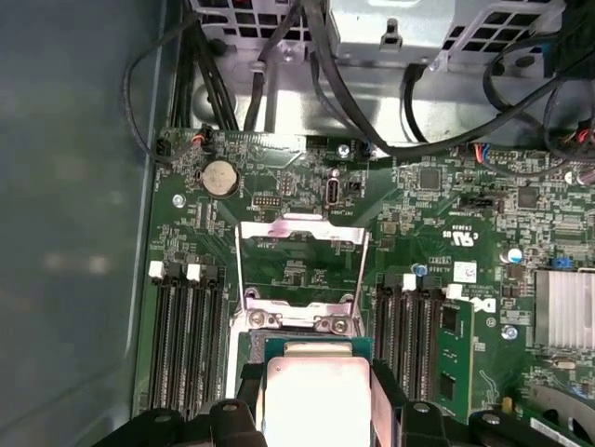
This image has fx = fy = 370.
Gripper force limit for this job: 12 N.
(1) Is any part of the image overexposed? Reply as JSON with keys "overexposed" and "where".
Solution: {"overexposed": true, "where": "the shiny square plate at the bottom centre"}
(2) What's the distance from my viewpoint to point 363,324?
Solution: I'd say 0.208 m.
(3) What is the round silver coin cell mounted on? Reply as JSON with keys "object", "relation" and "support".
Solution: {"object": "coin cell", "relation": "on", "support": "green circuit board"}
(4) Is point 328,30 further back in the scene than the spot at 297,224?
Solution: No.
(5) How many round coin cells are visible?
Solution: There is one round coin cell visible.
(6) Point 350,81 or point 549,60, farther from camera?
Solution: The more distant is point 350,81.
(7) What's the distance to point 377,259 from the camera position?
Solution: Looks like 0.213 m.
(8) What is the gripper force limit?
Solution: The gripper force limit is 12 N.
